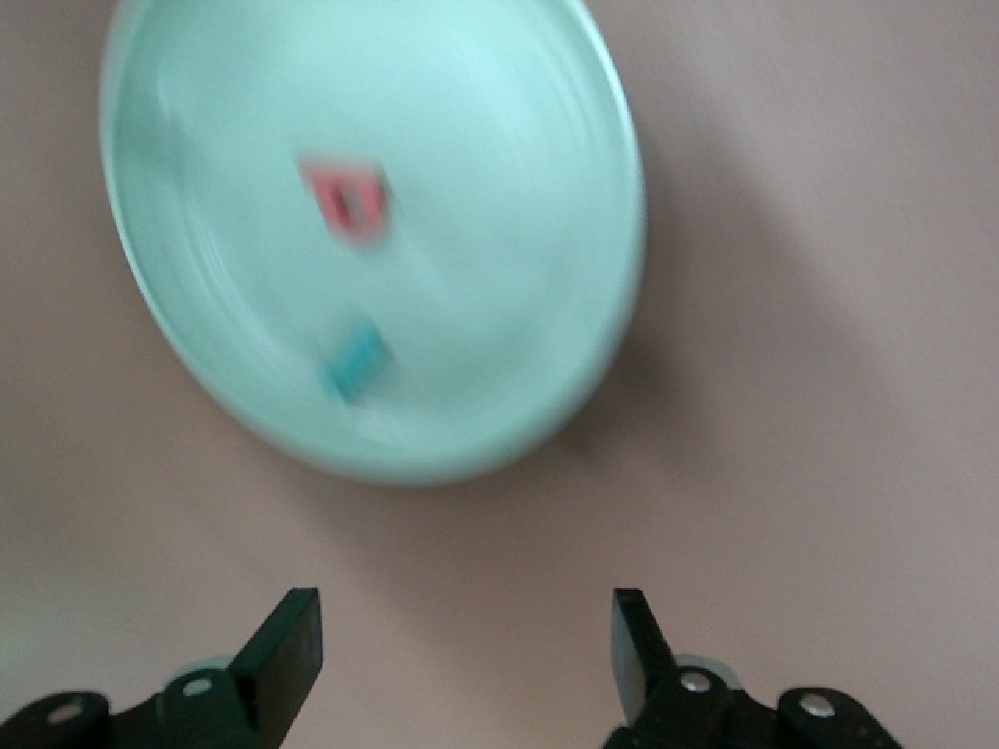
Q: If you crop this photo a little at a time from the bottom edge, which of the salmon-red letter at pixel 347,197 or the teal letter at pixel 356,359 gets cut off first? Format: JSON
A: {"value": "the teal letter"}
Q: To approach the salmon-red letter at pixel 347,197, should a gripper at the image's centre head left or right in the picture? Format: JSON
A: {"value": "left"}
